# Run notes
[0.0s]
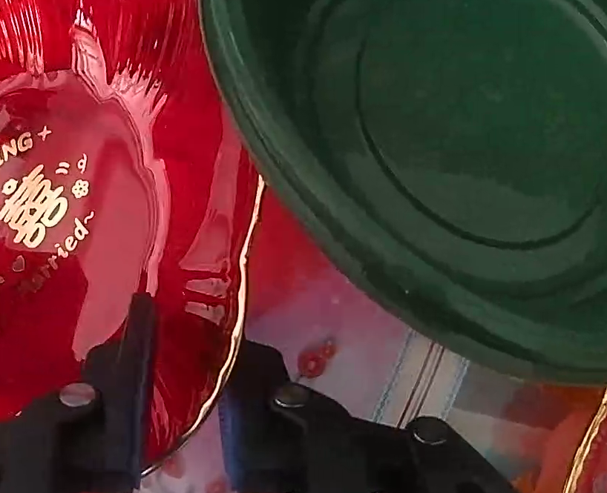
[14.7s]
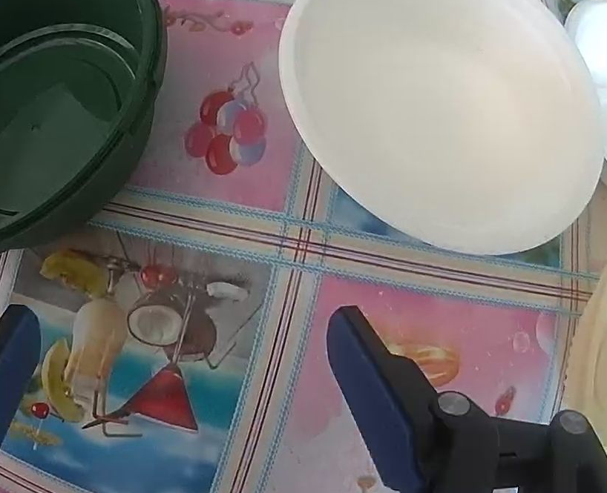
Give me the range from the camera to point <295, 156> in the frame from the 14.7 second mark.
The camera is separated from point <295, 156> in the frame from the 14.7 second mark by 210mm.
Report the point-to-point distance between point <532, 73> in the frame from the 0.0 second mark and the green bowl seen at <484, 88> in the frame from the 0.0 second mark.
From point <532, 73> in the frame from the 0.0 second mark to the green bowl seen at <484, 88> in the frame from the 0.0 second mark it is 24mm.
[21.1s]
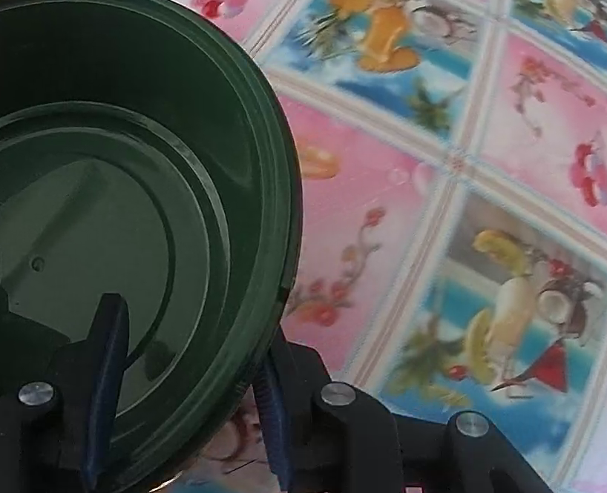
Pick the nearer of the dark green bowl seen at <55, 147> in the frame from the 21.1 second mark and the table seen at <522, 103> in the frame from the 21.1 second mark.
When the dark green bowl seen at <55, 147> in the frame from the 21.1 second mark and the table seen at <522, 103> in the frame from the 21.1 second mark are compared by distance to the camera, the closer is the dark green bowl.
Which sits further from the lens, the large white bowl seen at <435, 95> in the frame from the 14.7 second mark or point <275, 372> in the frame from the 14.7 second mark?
Between point <275, 372> in the frame from the 14.7 second mark and the large white bowl seen at <435, 95> in the frame from the 14.7 second mark, the more distant from the lens is the large white bowl seen at <435, 95> in the frame from the 14.7 second mark.
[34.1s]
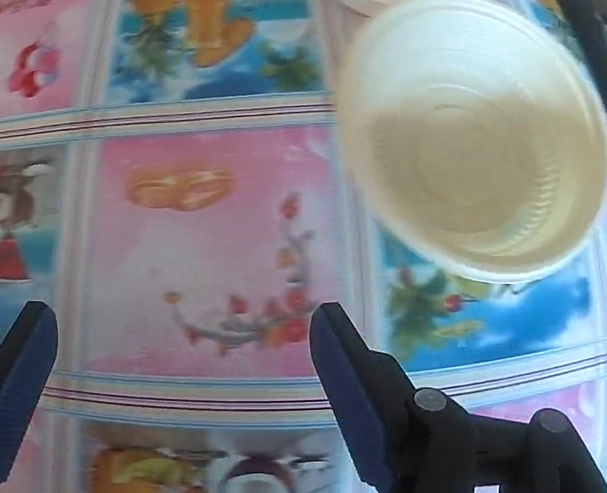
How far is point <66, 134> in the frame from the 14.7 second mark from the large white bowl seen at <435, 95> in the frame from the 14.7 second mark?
The estimated distance from the large white bowl seen at <435, 95> in the frame from the 14.7 second mark to point <66, 134> in the frame from the 14.7 second mark is 192mm.
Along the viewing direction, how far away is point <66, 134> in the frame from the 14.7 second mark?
Looking through the camera, point <66, 134> in the frame from the 14.7 second mark is about 207mm away.
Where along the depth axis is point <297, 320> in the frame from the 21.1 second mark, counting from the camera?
The camera is separated from point <297, 320> in the frame from the 21.1 second mark by 218mm.
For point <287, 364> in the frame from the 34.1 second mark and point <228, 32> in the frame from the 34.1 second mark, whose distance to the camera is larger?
Comparing how far point <287, 364> in the frame from the 34.1 second mark and point <228, 32> in the frame from the 34.1 second mark are from the camera, the farther is point <228, 32> in the frame from the 34.1 second mark.
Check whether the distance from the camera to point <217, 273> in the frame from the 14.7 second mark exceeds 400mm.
nope
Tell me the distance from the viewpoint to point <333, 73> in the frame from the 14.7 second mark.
Point <333, 73> in the frame from the 14.7 second mark sits 184mm from the camera.
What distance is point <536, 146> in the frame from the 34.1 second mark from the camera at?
The camera is separated from point <536, 146> in the frame from the 34.1 second mark by 224mm.
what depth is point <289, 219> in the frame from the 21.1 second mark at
Point <289, 219> in the frame from the 21.1 second mark is at a depth of 97mm.
